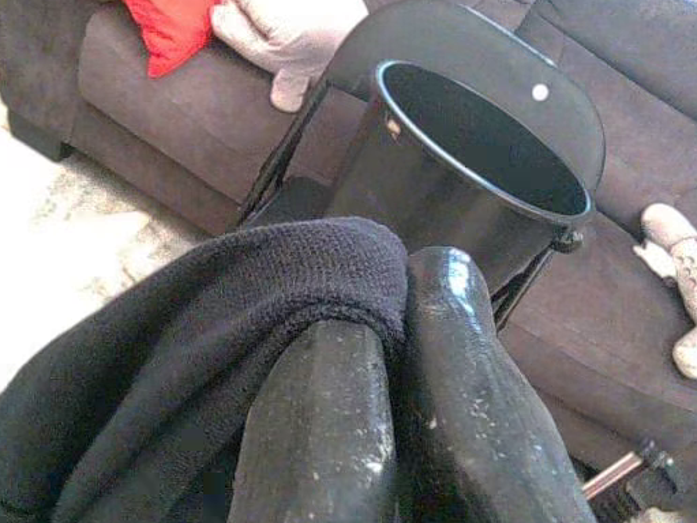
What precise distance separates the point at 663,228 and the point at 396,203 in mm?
1029

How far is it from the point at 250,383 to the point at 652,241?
4.927ft

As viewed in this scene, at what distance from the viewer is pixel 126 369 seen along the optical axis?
0.102 m

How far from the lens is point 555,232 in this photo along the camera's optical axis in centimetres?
57.9

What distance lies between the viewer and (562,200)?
675mm

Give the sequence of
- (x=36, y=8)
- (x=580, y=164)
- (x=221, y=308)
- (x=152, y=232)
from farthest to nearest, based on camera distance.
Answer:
(x=152, y=232), (x=36, y=8), (x=580, y=164), (x=221, y=308)

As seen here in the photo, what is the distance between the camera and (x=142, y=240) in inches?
44.03

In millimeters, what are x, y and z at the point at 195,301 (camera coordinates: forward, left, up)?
(91, 26, -7)

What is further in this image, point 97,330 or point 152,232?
point 152,232

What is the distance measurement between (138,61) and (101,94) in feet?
0.370

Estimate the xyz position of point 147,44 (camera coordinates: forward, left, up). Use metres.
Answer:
(0.888, 0.333, 0.361)

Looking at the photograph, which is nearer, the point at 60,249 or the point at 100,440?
the point at 100,440

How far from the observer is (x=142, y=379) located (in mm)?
96

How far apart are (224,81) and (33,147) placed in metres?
0.501

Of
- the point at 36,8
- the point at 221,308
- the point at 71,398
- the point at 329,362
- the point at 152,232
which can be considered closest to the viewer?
the point at 329,362

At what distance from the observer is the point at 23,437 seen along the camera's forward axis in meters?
0.112

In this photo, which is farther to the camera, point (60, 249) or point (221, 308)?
point (60, 249)

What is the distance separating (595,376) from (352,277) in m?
1.124

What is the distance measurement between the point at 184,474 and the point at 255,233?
4.0cm

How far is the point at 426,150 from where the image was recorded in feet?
1.791

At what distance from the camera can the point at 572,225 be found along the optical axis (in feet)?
1.892

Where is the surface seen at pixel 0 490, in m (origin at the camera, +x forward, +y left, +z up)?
(0.116, 0.076, -0.050)

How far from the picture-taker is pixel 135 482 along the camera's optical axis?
9.6 cm
